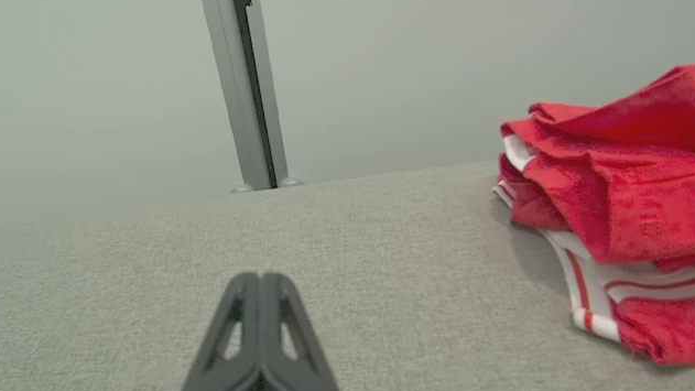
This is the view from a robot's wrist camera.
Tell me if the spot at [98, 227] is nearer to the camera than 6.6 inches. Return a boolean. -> False
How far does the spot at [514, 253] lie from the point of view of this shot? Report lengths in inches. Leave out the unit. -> 12.6
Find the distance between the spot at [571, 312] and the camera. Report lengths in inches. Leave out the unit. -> 10.7
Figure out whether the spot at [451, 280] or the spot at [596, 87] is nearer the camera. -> spot at [451, 280]
